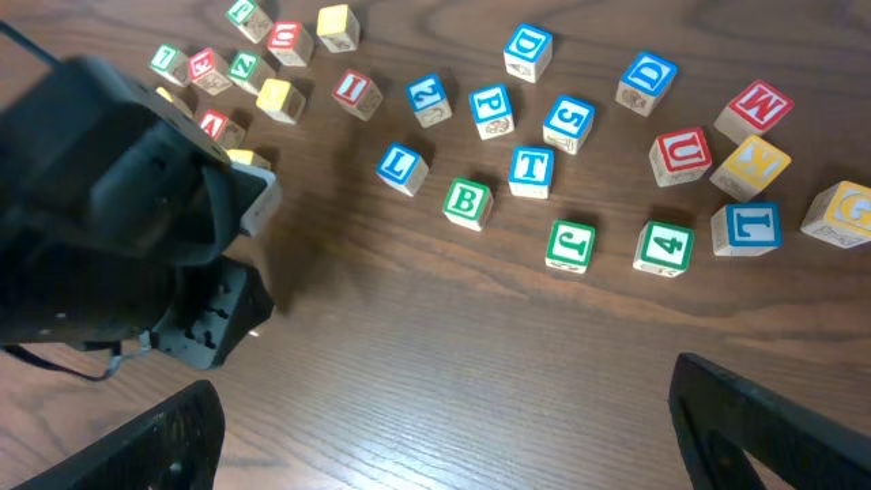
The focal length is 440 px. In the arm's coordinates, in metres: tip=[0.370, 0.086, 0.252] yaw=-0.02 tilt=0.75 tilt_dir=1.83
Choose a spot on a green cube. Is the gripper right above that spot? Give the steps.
Green cube: pixel (663, 251)
Where the gripper would land: (515, 381)
Offset right in the image: about 0.106 m
Offset up in the image: about 0.087 m
Image right, in the arm's axes = (cos(yaw), sin(yaw)) = (cos(-0.02), sin(-0.02)) = (1.000, -0.020)
Image up, in the arm's axes = (-sin(yaw), cos(yaw)) = (0.020, 1.000)
Move = offset right * image right + offset up * image up = 0.106 * (1.000, -0.020) + 0.087 * (0.020, 1.000) = (0.108, 0.085) m
Goal = tip + move = (0.370, 0.086) + (0.108, 0.085) = (0.478, 0.171) m
Length of the move = sqrt(0.108^2 + 0.085^2) = 0.137 m
Lined up (within 0.02 m)? 0.137 >= 0.02, so no
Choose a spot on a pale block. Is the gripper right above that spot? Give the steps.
Pale block: pixel (836, 223)
Where the gripper would land: (515, 381)
Offset right in the image: about 0.209 m
Offset up in the image: about 0.098 m
Image right, in the arm's axes = (cos(yaw), sin(yaw)) = (cos(-0.02), sin(-0.02)) = (1.000, -0.020)
Image up, in the arm's axes = (-sin(yaw), cos(yaw)) = (0.020, 1.000)
Move = offset right * image right + offset up * image up = 0.209 * (1.000, -0.020) + 0.098 * (0.020, 1.000) = (0.211, 0.094) m
Goal = tip + move = (0.370, 0.086) + (0.211, 0.094) = (0.581, 0.180) m
Length of the move = sqrt(0.211^2 + 0.094^2) = 0.231 m
Lined up (within 0.02 m)? 0.231 >= 0.02, so no
